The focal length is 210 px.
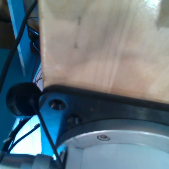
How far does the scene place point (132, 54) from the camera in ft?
0.34

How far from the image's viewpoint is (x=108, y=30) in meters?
0.10

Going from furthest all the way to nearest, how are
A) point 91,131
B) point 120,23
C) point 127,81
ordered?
point 91,131 → point 127,81 → point 120,23

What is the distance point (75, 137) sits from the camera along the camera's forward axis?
146mm

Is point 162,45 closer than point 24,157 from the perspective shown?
Yes

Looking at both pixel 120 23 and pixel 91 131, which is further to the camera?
pixel 91 131

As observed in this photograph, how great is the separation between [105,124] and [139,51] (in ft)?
0.18

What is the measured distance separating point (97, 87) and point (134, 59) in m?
0.03

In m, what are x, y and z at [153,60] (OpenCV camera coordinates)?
(0.033, -0.012, 0.105)

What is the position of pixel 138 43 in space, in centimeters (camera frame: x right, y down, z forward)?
(2.5, -1.9, 10.0)

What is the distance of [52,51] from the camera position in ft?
0.36

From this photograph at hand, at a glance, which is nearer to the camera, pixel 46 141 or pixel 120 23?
pixel 120 23

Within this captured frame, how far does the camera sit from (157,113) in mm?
125

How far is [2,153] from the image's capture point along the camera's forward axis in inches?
5.99

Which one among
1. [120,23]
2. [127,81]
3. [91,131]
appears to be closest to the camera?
[120,23]

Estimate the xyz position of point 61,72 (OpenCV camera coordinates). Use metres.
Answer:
(-0.013, -0.006, 0.119)

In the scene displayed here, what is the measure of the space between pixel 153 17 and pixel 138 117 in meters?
0.06

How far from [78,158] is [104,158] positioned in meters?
0.02

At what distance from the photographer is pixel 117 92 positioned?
0.12 metres

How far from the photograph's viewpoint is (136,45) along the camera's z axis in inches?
3.96

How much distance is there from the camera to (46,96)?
126mm

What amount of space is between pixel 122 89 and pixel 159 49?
3.1cm
